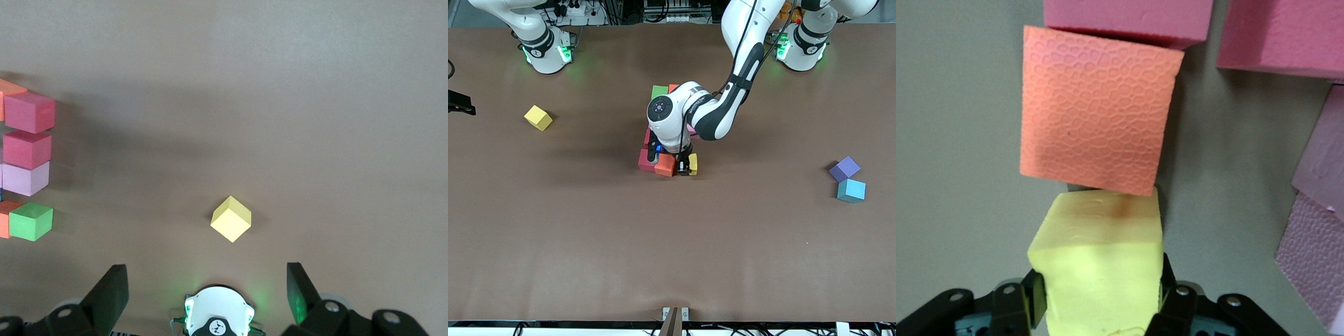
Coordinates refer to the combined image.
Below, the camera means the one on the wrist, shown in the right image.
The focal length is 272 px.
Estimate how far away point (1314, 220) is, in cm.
16.2
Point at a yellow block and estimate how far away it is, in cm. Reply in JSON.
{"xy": [1100, 266], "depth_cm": 12.5}
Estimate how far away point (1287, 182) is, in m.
0.177
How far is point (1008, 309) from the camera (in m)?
0.095
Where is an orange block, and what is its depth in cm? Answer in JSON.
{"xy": [1095, 115], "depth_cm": 10.7}
